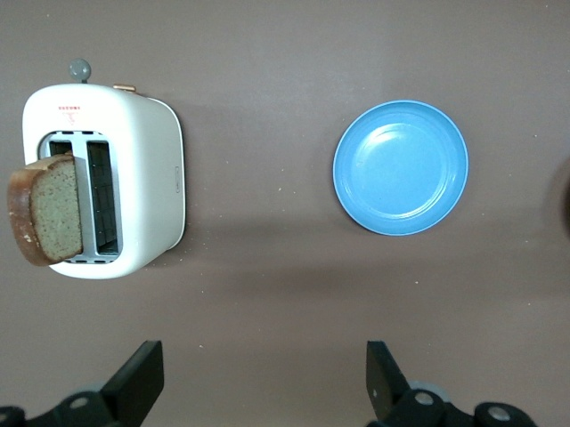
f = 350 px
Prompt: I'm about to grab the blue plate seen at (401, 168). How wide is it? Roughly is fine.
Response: approximately 201 mm

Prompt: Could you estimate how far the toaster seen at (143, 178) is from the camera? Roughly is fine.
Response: approximately 394 mm

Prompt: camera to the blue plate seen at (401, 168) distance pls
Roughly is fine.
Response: approximately 524 mm

